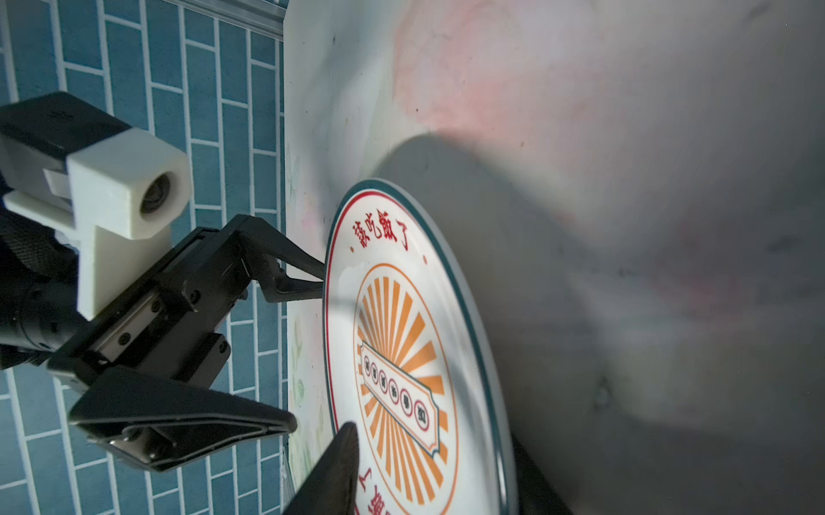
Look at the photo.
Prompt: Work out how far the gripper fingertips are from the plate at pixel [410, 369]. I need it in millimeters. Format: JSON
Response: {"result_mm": 27}

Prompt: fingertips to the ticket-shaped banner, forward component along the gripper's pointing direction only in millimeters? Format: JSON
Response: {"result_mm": 29}

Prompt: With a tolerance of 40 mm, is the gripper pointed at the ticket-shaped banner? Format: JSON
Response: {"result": true}

